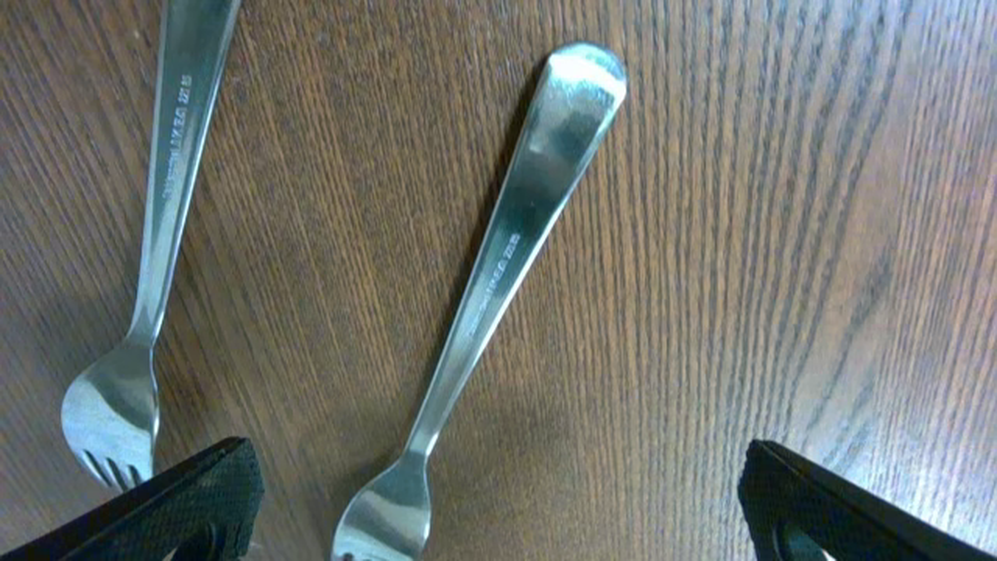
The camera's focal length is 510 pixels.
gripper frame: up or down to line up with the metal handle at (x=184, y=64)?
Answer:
Go up.
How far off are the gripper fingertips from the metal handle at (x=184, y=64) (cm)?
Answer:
11.4 cm away.
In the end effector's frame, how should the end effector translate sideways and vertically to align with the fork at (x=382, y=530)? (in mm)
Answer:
Move the gripper 35 mm to the left and 67 mm down.
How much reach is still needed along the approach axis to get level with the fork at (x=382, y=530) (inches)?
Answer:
It's 1.5 in.
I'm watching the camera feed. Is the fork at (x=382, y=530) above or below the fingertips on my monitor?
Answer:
The fork at (x=382, y=530) appears below the fingertips in the frame.
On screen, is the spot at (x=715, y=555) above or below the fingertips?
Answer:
The spot at (x=715, y=555) appears below the fingertips in the image.
